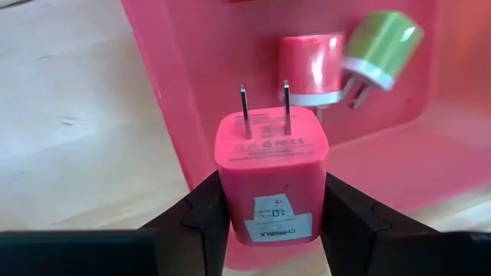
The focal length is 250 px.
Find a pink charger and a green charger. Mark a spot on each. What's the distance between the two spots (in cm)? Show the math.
Pink charger: at (270, 172), depth ≈ 7.2 cm
Green charger: at (381, 47), depth ≈ 12.6 cm
Offset across the image ≈ 8.4 cm
Depth offset = 12.6 − 7.2 = 5.4 cm
Straight-line distance = √(offset across the image² + depth offset²) = √(8.4² + 5.4²) = 10.0 cm
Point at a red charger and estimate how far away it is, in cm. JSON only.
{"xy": [311, 69], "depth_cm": 12.2}
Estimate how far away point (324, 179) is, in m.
0.08
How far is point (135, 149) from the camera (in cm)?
14.8
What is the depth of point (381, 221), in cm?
6.2
